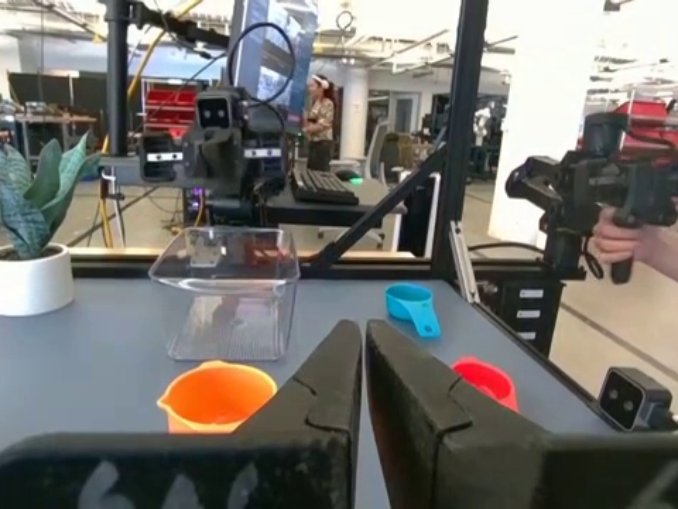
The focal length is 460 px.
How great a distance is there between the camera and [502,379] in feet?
1.466

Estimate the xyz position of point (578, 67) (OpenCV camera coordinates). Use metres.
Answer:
(1.915, -1.499, 3.724)

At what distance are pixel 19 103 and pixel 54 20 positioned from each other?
85.4cm

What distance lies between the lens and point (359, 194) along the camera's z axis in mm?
1266

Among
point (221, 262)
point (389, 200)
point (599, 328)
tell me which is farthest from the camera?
point (599, 328)

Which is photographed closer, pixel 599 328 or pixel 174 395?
pixel 174 395

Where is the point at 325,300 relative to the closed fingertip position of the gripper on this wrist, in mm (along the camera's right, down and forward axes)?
(-27, 49, 573)

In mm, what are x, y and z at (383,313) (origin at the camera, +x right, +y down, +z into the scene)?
(62, 83, 650)

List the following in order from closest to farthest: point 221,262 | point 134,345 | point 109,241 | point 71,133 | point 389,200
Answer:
point 134,345 → point 221,262 → point 389,200 → point 109,241 → point 71,133

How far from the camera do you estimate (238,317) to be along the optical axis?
47.1cm

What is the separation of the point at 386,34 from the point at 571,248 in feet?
12.321

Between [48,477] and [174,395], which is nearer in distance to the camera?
[48,477]

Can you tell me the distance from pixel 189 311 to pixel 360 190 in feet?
3.030

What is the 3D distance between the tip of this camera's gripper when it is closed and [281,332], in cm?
39.0

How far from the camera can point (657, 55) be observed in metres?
4.230

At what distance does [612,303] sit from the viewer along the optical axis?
3119mm

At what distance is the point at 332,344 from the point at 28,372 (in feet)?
1.581

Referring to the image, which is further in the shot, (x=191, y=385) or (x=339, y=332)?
(x=191, y=385)

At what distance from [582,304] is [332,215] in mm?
2559

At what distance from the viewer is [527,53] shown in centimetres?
378.4

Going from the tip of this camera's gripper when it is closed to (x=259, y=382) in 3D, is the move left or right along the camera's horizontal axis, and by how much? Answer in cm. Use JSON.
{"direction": "left", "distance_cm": 7.3}

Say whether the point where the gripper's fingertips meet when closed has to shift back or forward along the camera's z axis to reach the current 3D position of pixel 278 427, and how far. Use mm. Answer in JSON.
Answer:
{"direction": "back", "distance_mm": 52}

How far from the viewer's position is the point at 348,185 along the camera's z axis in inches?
52.26

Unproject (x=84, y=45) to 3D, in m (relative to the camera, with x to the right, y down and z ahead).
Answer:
(-2.448, -1.997, 4.273)

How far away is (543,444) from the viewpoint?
0.120 feet

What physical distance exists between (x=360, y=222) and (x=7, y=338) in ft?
1.695

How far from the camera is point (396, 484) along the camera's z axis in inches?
3.09
